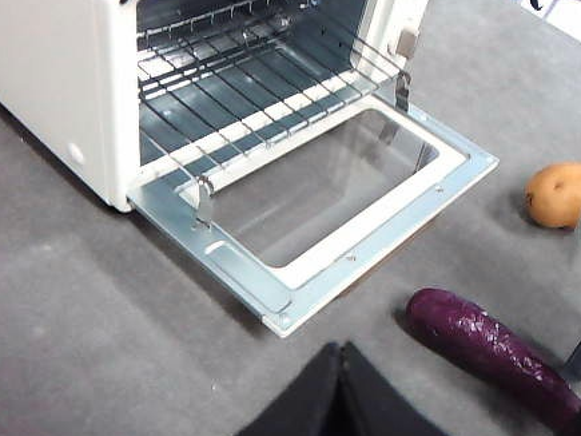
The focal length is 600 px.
### Gripper needs to go left or right to reach the dark purple eggplant? Reply in plain English.
Compared with the jaws, the dark purple eggplant is off to the right.

### how far ahead along the gripper direction is the dark purple eggplant
Reply in plain English.
Depth-wise, along the approach, the dark purple eggplant lies in front of the fingers by 11.2 inches.

